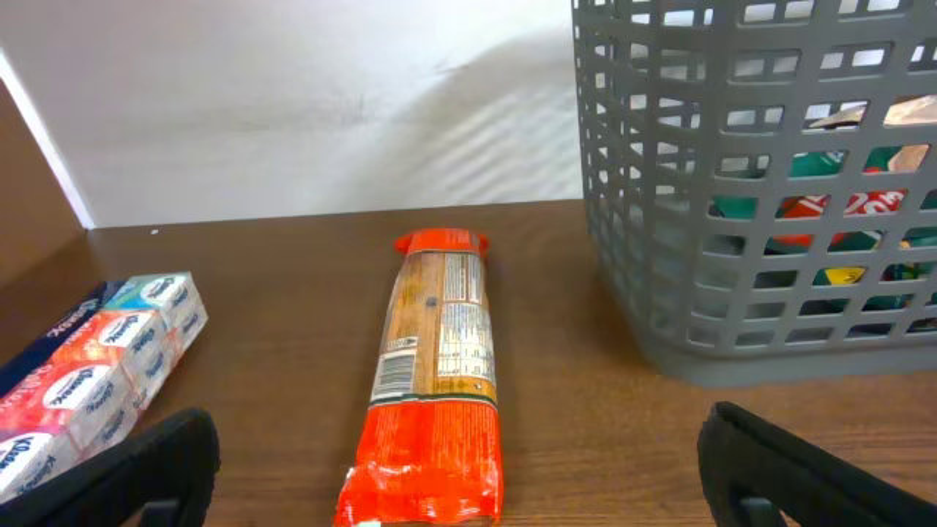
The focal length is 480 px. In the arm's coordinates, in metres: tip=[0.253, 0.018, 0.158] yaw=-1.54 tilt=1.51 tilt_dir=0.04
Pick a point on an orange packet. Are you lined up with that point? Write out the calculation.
Orange packet: at (437, 366)
Going straight down, the gripper lands: below the image
Gap right in the image ≈ -0.031 m
Gap up in the image ≈ 0.170 m
Image right, in the arm's axes = (cos(yaw), sin(yaw)) = (cos(-1.54), sin(-1.54)) = (0.031, -1.000)
Image up, in the arm's axes = (-sin(yaw), cos(yaw)) = (1.000, 0.031)
Move = gap right × image right + gap up × image up = -0.031 × (0.031, -1.000) + 0.170 × (1.000, 0.031) = (0.169, 0.036) m
New position = tip + move = (0.253, 0.018) + (0.169, 0.036) = (0.422, 0.054) m
Length of the move = √(0.169² + 0.036²) = 0.173 m
Lined up (within 0.02 m)? 0.173 ≥ 0.02, so no
